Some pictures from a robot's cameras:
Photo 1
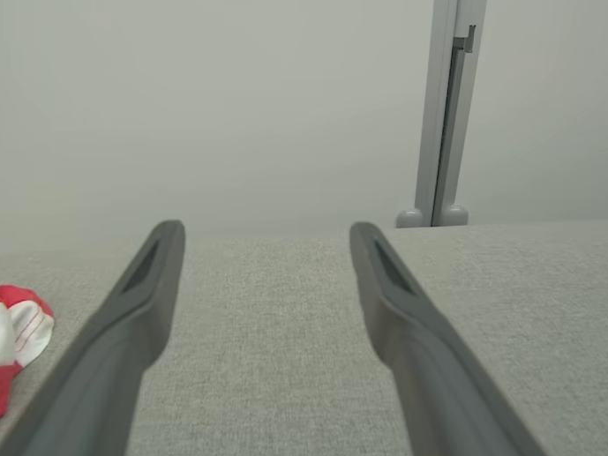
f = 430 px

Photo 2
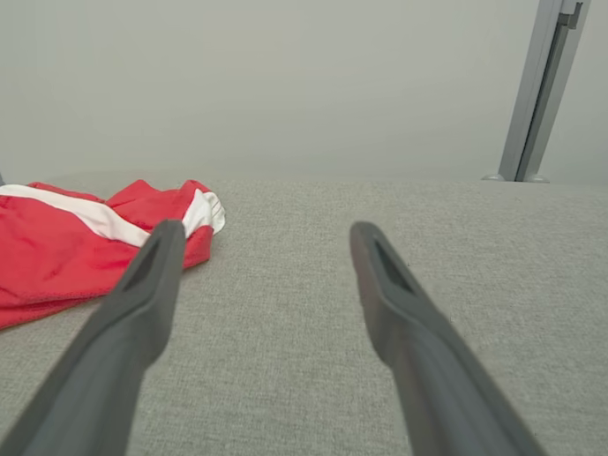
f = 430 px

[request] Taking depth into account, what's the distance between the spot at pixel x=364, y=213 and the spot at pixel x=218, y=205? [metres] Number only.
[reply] 0.122
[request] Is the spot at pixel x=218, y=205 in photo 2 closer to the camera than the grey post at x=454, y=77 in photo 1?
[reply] Yes
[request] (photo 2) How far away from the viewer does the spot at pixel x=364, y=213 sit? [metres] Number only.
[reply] 0.366
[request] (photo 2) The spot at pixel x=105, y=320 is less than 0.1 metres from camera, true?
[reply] Yes
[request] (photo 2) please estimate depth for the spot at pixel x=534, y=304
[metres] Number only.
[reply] 0.268
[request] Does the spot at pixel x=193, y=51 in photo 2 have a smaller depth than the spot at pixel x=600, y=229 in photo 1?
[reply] No
